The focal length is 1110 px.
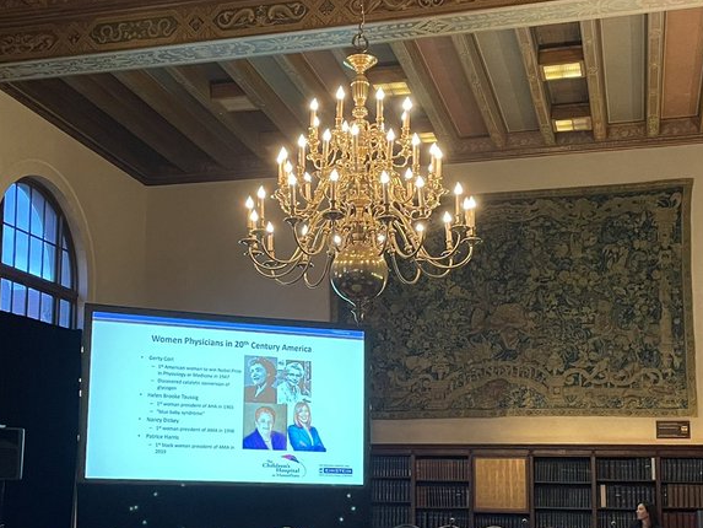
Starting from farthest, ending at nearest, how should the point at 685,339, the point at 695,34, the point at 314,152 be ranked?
the point at 685,339 > the point at 695,34 > the point at 314,152

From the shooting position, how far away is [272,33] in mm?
8719

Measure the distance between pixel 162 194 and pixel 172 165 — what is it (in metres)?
0.50

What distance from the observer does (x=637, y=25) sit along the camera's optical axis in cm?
1009

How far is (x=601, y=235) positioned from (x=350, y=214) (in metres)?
6.20

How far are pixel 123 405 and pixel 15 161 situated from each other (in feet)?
8.89

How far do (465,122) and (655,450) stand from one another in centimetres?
409

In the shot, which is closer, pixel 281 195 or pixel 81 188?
pixel 281 195

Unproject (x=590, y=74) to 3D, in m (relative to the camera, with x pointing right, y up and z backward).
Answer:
(2.25, 1.77, -10.74)

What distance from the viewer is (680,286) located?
12316mm

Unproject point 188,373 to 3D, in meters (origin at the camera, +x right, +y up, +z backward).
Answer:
(-1.57, -1.06, -10.56)

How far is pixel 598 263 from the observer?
1250 centimetres

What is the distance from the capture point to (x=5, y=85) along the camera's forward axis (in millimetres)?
10817

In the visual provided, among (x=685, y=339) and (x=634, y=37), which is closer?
(x=634, y=37)

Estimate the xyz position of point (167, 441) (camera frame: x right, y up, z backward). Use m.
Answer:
(-1.73, -1.67, -10.29)

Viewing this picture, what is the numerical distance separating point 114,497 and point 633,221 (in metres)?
6.41

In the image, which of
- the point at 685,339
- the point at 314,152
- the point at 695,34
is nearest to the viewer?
the point at 314,152

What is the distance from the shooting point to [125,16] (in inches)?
356

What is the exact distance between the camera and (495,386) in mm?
12526

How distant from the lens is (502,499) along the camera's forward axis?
11995mm

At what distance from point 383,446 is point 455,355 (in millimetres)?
1325

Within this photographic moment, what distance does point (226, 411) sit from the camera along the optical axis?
10.6 m

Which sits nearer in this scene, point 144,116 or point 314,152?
point 314,152
